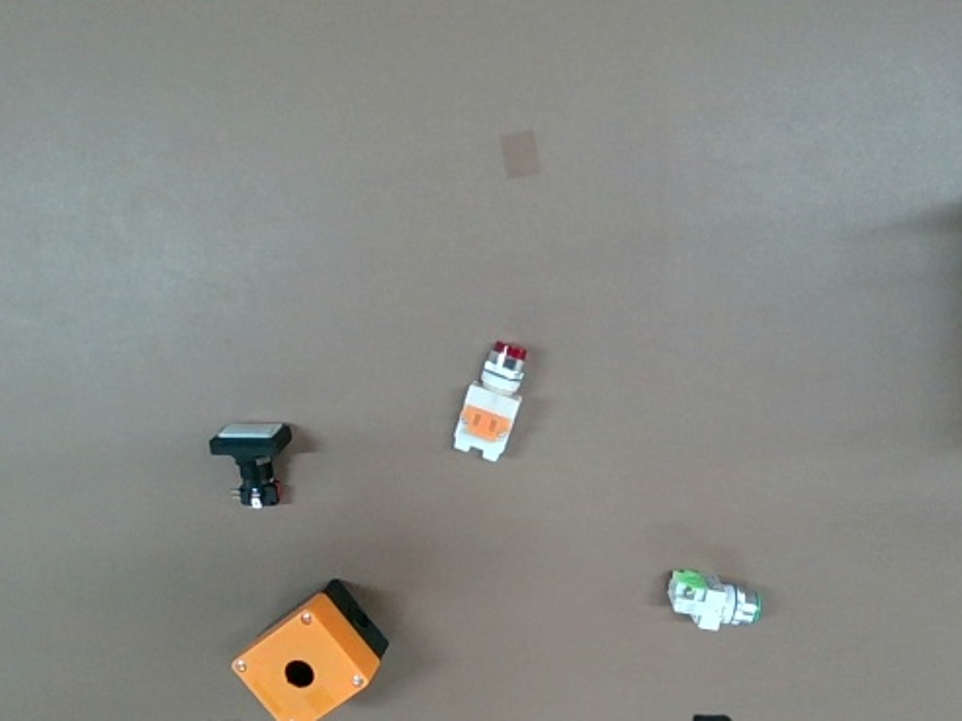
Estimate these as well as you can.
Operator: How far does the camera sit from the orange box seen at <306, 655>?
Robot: Close to 0.538 m.
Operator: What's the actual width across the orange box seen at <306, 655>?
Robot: 0.096 m or so.
